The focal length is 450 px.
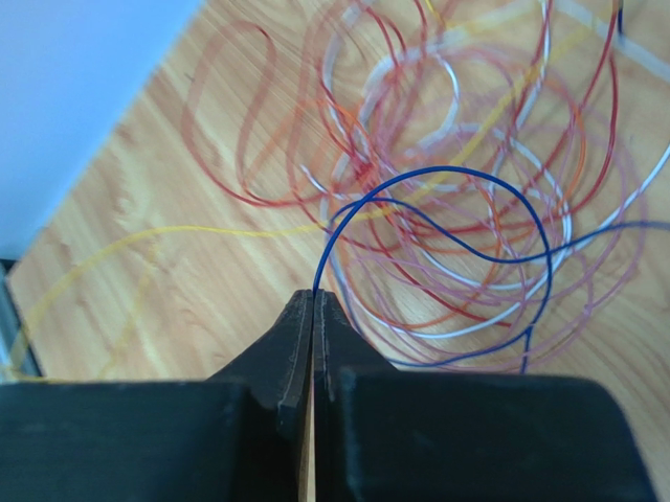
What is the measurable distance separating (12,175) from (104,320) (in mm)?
180

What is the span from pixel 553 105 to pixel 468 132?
1.65 inches

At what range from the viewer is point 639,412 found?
0.203 m

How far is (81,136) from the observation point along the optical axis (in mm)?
410

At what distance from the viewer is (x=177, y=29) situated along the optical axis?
0.361 m

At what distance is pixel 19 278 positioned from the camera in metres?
0.422

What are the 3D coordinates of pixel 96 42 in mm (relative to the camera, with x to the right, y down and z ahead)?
(-197, -172, 359)

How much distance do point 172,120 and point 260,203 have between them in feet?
0.382

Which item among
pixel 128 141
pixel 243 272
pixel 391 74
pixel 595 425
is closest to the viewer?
pixel 595 425

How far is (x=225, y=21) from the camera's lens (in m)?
0.336

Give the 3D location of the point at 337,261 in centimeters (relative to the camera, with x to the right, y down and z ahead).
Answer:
(0.1, 0.7, 27.4)

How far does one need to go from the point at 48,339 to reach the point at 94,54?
0.829ft

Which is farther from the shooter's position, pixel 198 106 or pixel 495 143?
pixel 198 106

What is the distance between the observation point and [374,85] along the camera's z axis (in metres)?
0.275

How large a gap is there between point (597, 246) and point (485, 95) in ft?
0.316

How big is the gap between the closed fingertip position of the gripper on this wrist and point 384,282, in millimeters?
116

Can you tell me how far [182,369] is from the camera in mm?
320

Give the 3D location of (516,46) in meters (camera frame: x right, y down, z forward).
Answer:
(0.096, -0.108, 0.241)

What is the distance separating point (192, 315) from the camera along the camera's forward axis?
0.321 metres

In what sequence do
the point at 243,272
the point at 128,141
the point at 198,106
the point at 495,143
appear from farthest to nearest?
the point at 128,141 → the point at 198,106 → the point at 243,272 → the point at 495,143

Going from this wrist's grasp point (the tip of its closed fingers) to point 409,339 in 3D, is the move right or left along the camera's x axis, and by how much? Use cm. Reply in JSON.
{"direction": "right", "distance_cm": 4.9}

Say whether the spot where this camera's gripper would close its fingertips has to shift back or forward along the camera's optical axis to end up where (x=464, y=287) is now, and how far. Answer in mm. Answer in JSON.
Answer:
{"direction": "forward", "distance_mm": 91}

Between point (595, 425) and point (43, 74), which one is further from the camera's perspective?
point (43, 74)

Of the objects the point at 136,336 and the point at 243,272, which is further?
the point at 136,336

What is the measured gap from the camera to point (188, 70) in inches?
13.67

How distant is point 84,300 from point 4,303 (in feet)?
0.462

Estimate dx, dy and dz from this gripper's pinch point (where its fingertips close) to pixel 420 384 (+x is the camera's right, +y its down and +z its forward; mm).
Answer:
(15, -7, -115)
